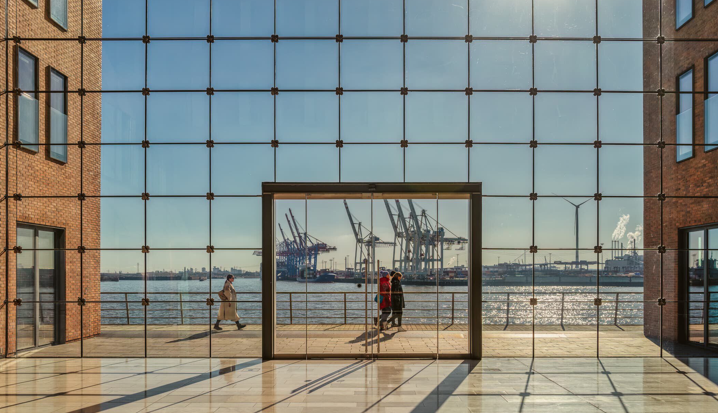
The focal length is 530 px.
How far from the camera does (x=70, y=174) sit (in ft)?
36.4

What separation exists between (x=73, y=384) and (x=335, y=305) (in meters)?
34.9

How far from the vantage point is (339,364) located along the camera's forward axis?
8.97 meters

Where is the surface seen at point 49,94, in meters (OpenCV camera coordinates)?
(-6.13, -2.22, 10.77)

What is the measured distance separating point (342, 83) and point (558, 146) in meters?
4.44

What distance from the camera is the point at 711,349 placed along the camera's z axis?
10018mm

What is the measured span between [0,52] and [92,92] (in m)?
1.61

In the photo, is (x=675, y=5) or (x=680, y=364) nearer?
(x=680, y=364)

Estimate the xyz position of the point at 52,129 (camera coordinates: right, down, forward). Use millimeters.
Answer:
(-6133, -1539, 10873)

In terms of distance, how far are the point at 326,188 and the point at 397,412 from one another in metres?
4.76

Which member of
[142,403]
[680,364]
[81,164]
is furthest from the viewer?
[81,164]

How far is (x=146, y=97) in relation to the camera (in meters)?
10.6

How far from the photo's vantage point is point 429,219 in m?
10.9

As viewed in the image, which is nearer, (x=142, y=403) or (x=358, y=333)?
(x=142, y=403)

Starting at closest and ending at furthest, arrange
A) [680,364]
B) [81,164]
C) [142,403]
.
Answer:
[142,403] → [680,364] → [81,164]

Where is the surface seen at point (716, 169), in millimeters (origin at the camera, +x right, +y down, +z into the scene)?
(6909, -719, 9963)

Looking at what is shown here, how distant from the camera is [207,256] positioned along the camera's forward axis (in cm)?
1049

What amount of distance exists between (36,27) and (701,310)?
14.2 meters

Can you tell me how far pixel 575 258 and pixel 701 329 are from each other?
2.75 metres

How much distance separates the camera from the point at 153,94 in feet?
34.9

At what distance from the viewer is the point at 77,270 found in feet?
37.1

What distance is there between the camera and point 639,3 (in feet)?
35.4

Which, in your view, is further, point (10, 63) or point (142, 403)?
point (10, 63)
